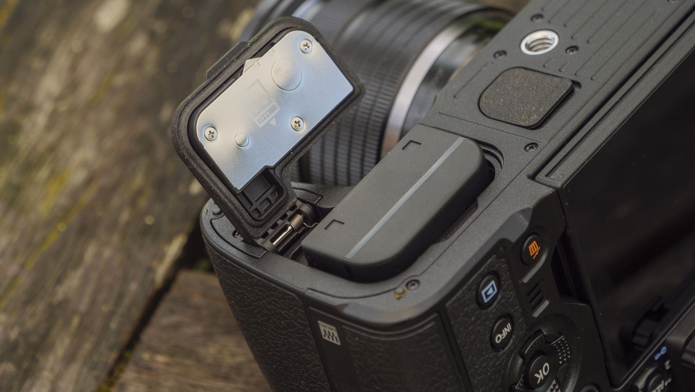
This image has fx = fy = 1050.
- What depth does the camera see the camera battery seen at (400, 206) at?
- The camera battery seen at (400, 206) sits about 20.6 cm away.
